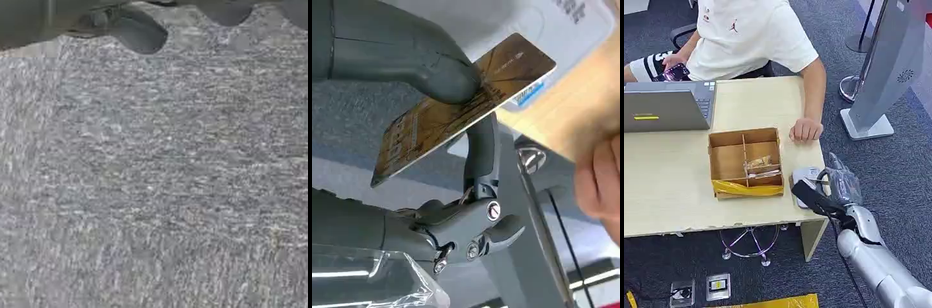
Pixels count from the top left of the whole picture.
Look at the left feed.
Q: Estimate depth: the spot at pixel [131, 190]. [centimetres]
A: Somewhere near 78.1 centimetres.
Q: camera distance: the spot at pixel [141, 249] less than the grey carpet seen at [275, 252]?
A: no
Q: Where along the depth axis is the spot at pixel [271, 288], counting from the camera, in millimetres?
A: Roughly 628 millimetres from the viewpoint.
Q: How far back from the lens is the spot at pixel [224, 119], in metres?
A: It's 0.738 metres away.
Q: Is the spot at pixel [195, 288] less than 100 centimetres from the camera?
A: yes
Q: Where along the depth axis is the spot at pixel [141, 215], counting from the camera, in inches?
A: It's roughly 29.8 inches from the lens.
